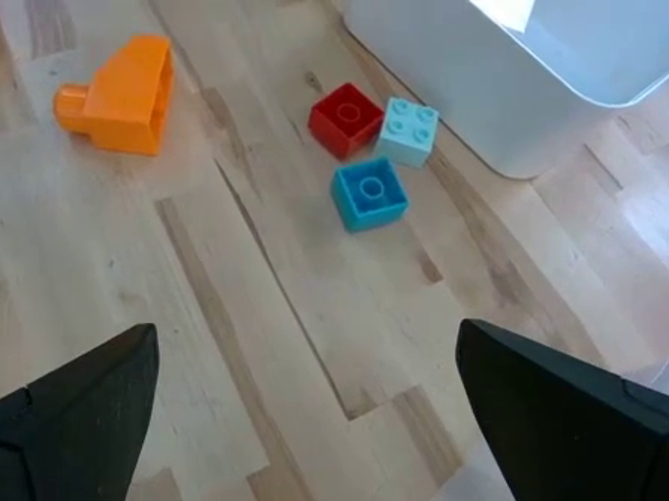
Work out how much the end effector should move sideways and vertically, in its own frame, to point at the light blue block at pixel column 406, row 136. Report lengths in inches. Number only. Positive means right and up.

+2.7, +1.0

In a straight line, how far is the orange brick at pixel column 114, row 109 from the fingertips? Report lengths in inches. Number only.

8.3

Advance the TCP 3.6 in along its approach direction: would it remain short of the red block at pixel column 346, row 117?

yes

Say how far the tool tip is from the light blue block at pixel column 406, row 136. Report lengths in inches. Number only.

8.4

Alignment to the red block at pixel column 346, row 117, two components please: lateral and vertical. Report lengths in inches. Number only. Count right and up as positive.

+1.3, +1.4

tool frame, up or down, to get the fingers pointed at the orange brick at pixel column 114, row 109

up

